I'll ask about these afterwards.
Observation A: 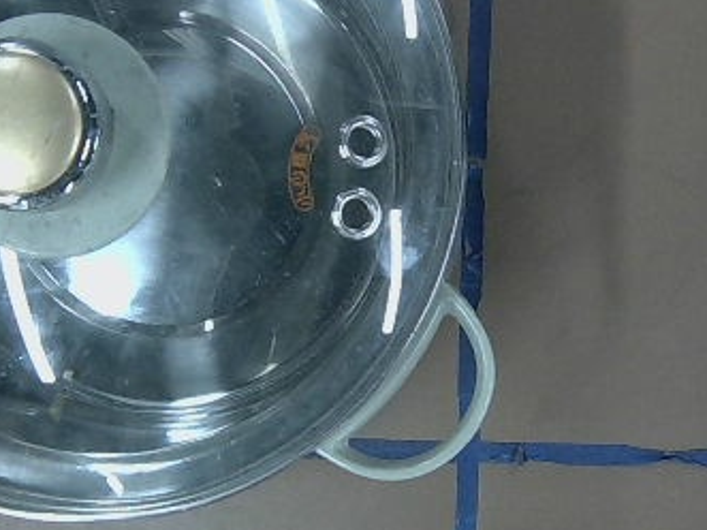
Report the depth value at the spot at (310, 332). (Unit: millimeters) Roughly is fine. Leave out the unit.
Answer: 374
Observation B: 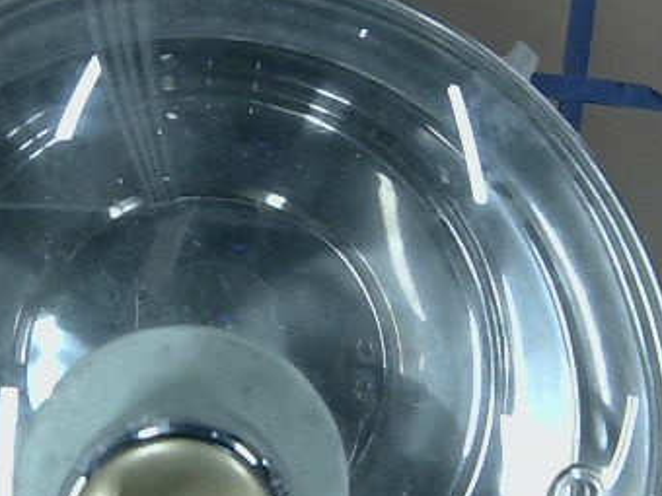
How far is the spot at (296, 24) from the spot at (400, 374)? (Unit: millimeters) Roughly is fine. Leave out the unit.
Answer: 110
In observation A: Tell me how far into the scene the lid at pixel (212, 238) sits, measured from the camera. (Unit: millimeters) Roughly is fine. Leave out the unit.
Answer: 421
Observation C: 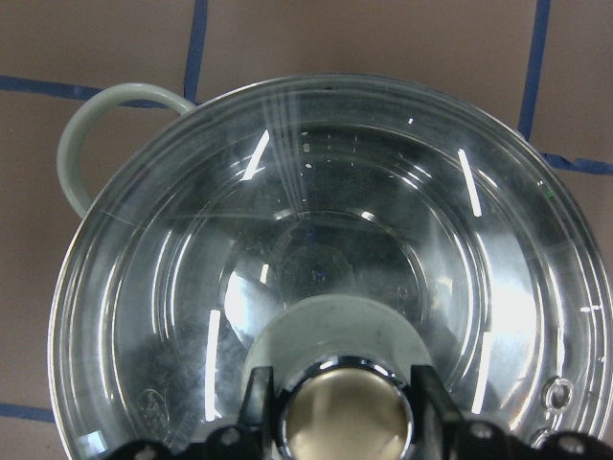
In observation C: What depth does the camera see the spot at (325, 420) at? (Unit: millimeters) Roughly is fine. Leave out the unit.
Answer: 130
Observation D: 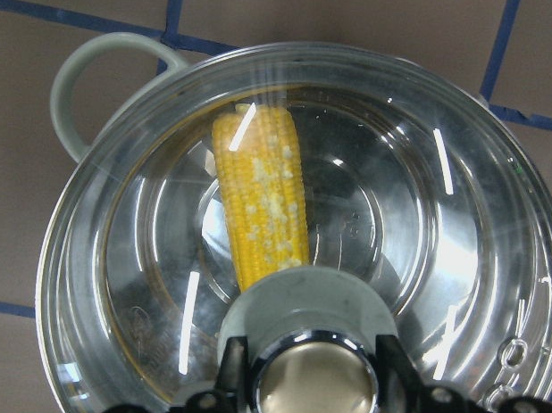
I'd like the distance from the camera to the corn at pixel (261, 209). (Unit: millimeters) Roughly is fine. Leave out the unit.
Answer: 238
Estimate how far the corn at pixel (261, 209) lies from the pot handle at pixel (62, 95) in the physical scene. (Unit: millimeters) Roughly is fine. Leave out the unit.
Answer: 114
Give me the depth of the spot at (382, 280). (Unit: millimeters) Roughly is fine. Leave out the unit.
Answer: 300
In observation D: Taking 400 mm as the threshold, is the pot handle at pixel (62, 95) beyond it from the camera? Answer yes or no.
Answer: No
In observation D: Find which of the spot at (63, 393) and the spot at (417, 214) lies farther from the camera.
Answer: spot at (417, 214)
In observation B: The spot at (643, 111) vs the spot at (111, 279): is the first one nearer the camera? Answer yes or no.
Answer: No
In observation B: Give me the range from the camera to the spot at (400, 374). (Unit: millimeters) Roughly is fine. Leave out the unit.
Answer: 276
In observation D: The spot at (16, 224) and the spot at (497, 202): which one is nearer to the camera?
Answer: spot at (497, 202)
